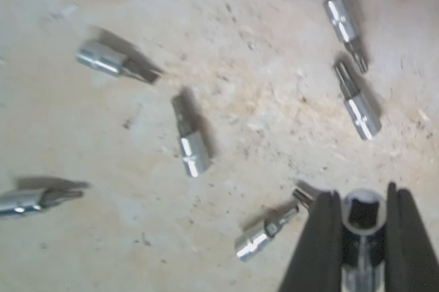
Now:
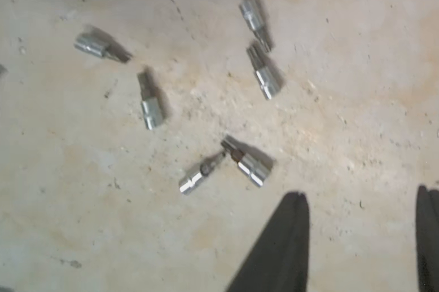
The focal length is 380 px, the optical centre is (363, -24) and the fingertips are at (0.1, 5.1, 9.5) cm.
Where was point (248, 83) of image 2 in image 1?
[331, 113]
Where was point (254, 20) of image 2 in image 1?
[347, 27]
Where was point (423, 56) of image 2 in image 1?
out of view
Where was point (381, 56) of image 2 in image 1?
out of view
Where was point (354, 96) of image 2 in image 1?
out of view
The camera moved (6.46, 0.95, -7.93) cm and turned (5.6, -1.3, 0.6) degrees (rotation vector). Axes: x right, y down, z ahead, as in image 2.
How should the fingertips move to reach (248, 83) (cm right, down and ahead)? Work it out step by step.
Match in image 1: (331, 113)
Lens distortion: small
Corrected for the turn = (331, 113) rotated by (-5.6, 1.3, -0.6) degrees = (340, 157)
Parallax in x = 340 - 248 = 92 px
Pixels from centre = 340 - 363 = -23 px
Depth = (focal length * move right - pixels from centre * move ahead) / parallax = (380 * 6.46 - (-23) * (-7.93)) / 92 = (2454.8 - 182.39) / 92 = 2272.41 / 92 = 24.7 cm
Right of the camera ≈ -7.5 cm
Down from the camera ≈ 6.5 cm
Offset = (right, down, depth) - fingertips = (-7.5, 6.5, 24.7) - (0.1, 5.1, 9.5) = (-7.6, 1.4, 15.2) cm
Between the fingers? no
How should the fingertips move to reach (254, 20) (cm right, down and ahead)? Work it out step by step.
Match in image 1: (347, 27)
Lens distortion: small
Corrected for the turn = (347, 27) rotated by (-5.6, 1.3, -0.6) degrees = (356, 66)
Parallax in x = 356 - 254 = 102 px
Pixels from centre = 356 - 363 = -7 px
Depth = (focal length * move right - pixels from centre * move ahead) / parallax = (380 * 6.46 - (-7) * (-7.93)) / 102 = (2454.8 - 55.51) / 102 = 2399.29 / 102 = 23.5 cm
Right of the camera = (x - centre x) * depth / focal length = (254 - 363) * 23.5 / 380 = -6.7 cm
Down from the camera = (y - centre y) * depth / focal length = (20 - (-24)) * 23.5 / 380 = 2.7 cm
Offset = (right, down, depth) - fingertips = (-6.7, 2.7, 23.5) - (0.1, 5.1, 9.5) = (-6.8, -2.4, 14.0) cm
Between the fingers? no
